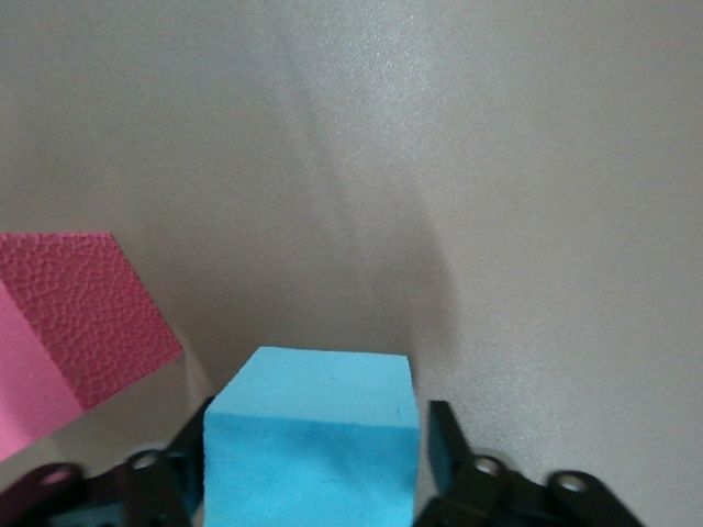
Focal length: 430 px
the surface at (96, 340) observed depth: 13.6 centimeters
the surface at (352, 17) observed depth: 16.1 centimeters
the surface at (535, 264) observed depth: 16.8 centimeters
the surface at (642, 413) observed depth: 17.3 centimeters
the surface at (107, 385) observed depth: 13.0 centimeters
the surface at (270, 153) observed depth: 16.8 centimeters
